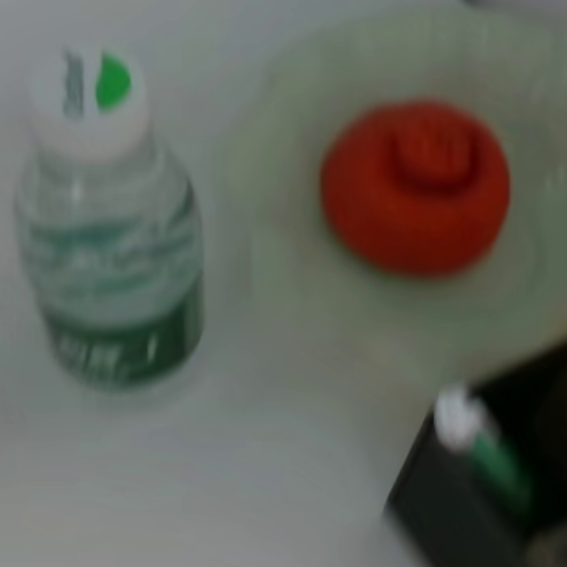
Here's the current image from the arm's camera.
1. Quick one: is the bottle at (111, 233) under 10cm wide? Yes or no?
yes
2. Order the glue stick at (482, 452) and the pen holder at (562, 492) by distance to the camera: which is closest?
the glue stick
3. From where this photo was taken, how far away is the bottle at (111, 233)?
29.6cm
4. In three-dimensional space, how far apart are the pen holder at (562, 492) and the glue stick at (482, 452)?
9.4cm
